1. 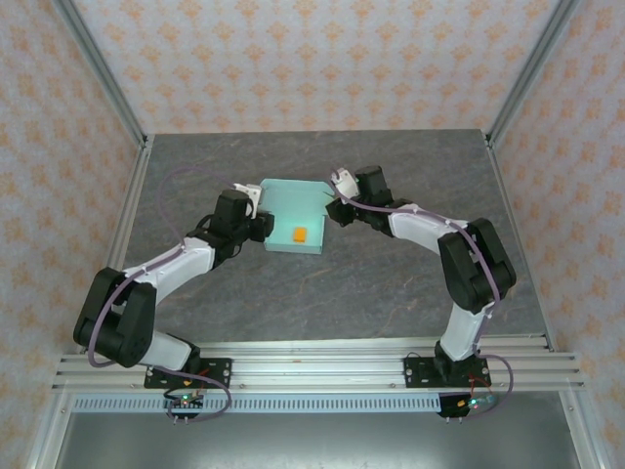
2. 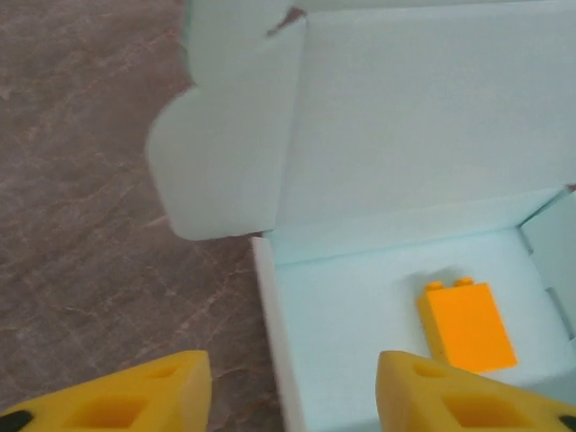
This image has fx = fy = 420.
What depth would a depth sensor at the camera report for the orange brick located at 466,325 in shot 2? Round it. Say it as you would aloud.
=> nineteen centimetres
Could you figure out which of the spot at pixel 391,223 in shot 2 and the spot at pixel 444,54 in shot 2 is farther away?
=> the spot at pixel 391,223 in shot 2
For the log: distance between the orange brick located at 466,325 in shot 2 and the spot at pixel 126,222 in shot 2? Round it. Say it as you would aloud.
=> seventeen centimetres
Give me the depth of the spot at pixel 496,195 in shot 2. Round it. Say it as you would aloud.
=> eighteen centimetres
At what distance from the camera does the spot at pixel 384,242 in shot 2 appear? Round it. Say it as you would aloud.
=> twenty centimetres
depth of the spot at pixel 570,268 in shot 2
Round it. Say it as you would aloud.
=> twenty centimetres
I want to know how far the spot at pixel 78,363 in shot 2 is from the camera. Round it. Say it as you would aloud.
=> eighteen centimetres
